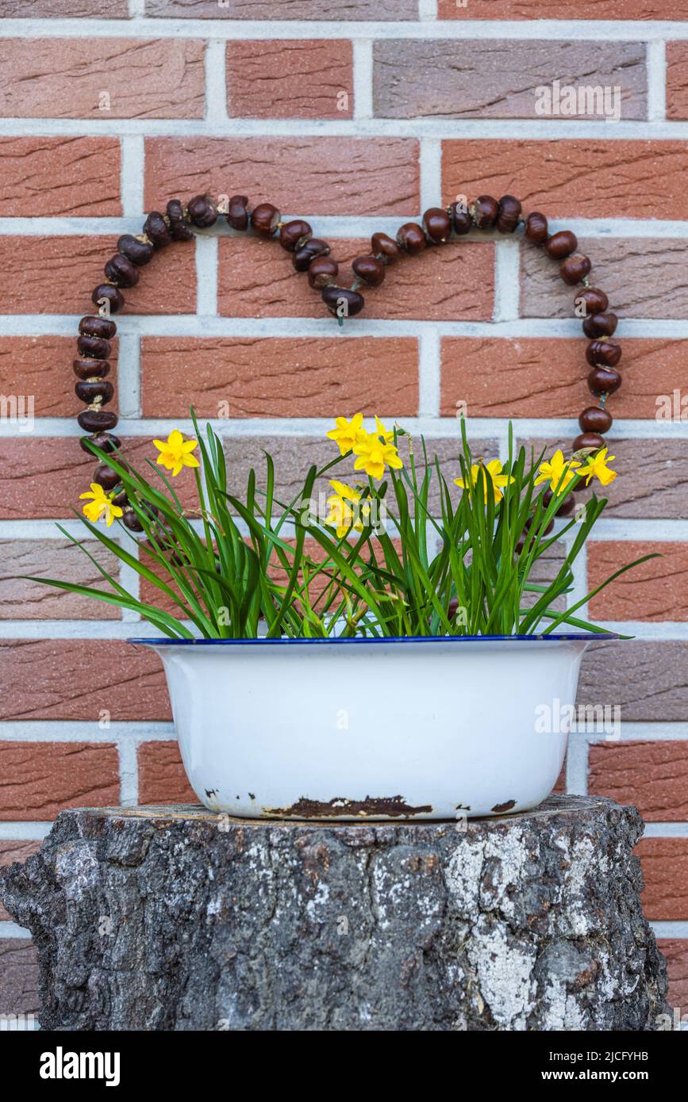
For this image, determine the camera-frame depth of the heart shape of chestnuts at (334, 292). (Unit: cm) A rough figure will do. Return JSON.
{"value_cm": 149}
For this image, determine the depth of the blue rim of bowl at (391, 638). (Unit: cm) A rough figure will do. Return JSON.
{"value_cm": 112}
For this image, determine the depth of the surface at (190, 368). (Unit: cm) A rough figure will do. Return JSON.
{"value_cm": 153}
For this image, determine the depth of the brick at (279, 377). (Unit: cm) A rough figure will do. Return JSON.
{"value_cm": 153}
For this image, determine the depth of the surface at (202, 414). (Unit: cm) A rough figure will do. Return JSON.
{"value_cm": 153}
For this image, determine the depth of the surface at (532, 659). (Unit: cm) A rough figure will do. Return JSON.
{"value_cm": 116}
